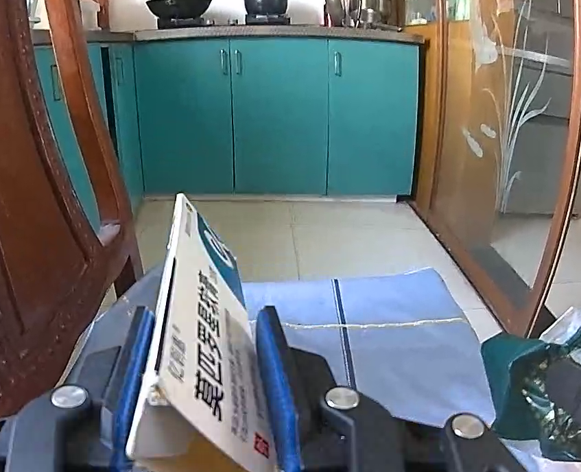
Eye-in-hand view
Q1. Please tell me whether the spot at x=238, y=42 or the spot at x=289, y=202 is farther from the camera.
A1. The spot at x=289, y=202

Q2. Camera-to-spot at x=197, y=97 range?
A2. About 1.71 m

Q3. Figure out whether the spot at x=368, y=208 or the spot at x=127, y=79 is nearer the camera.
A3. The spot at x=127, y=79

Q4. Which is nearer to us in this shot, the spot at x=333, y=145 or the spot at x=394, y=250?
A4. The spot at x=394, y=250

